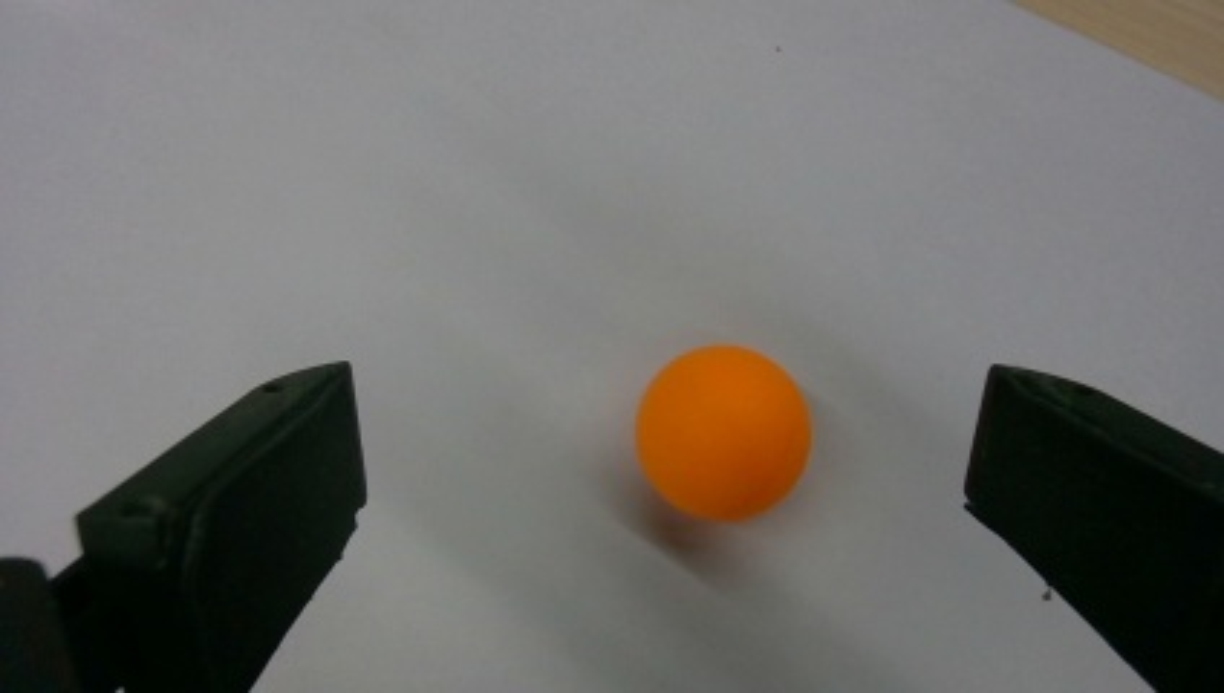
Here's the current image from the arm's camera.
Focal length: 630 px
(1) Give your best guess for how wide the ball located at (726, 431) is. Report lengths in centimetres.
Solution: 4.0 cm
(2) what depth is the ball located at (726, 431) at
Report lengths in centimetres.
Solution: 12.8 cm
